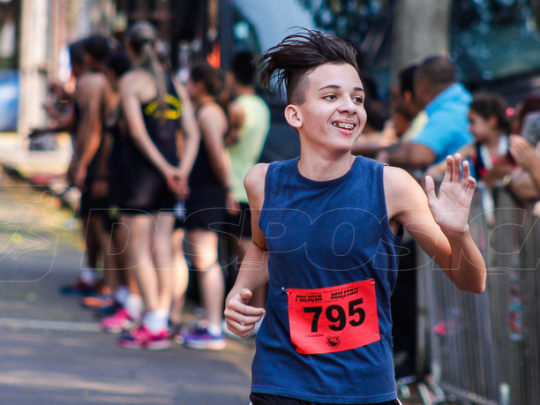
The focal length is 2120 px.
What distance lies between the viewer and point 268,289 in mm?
6342

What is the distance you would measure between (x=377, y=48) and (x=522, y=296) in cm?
928

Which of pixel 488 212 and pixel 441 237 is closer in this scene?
pixel 441 237

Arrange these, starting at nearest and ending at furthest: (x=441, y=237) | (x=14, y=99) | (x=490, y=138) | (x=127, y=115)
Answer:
1. (x=441, y=237)
2. (x=490, y=138)
3. (x=127, y=115)
4. (x=14, y=99)

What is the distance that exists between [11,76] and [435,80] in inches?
1734

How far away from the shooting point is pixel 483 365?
10540 mm

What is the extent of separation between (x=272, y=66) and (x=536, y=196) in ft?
12.6

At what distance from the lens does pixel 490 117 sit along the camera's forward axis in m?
12.8

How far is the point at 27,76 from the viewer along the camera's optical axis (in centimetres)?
3767

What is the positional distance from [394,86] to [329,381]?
9.84 metres

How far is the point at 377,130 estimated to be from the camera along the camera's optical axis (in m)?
16.8

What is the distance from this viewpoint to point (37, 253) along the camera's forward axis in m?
23.0

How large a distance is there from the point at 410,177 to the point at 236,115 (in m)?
9.70

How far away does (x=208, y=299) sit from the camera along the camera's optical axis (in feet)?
48.9

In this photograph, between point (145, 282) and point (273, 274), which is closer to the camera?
point (273, 274)

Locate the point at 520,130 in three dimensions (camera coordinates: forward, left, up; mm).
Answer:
(13820, -1636, 473)

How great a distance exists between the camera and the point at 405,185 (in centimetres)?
613

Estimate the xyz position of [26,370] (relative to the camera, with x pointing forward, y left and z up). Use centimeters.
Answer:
(1306, 150, -103)

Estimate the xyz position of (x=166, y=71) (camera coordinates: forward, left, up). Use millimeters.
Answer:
(15691, 768, 967)

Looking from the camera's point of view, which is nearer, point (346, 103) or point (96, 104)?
point (346, 103)

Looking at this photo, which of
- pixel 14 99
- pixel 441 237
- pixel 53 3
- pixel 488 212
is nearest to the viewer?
pixel 441 237

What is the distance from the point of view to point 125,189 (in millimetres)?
15698

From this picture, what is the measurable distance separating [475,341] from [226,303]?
4653 mm
